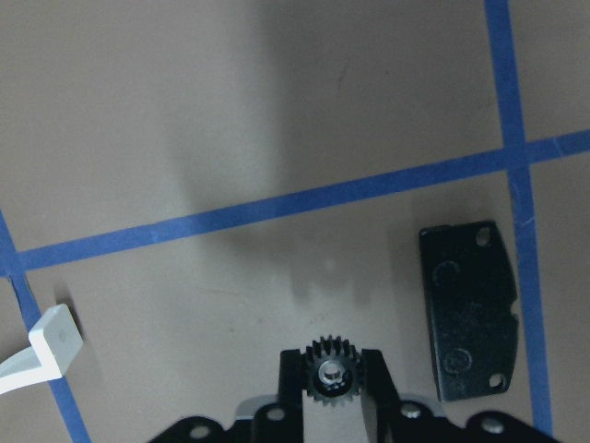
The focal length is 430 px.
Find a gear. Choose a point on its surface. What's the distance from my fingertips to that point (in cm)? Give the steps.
Where the fingertips would meet: at (330, 376), depth ~ 16.0 cm
Gear: at (333, 360), depth ~ 14.6 cm
Ahead = object depth - fingertip depth = 14.6 - 16.0 = -1.4 cm
Right of the fingertips ~ 0.0 cm
Down from the fingertips ~ -1.1 cm
Straight-line distance = sqrt(ahead**2 + right**2 + down**2) = sqrt((-1.4)**2 + 0.0**2 + (-1.1)**2) = 1.8 cm
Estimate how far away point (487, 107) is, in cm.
18.9
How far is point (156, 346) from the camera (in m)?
0.21
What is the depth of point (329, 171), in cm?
19.5
